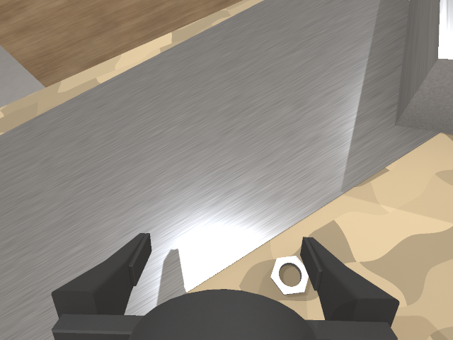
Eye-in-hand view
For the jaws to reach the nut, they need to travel 0.034 metres to the right, 0.007 metres down and 0.007 metres back.
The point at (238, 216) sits 0.024 metres from the gripper's fingertips.
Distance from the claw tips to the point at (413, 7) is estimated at 0.228 metres.
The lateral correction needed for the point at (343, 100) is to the right.
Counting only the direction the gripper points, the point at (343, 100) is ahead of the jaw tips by 0.075 metres.
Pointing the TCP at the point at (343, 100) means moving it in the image up.
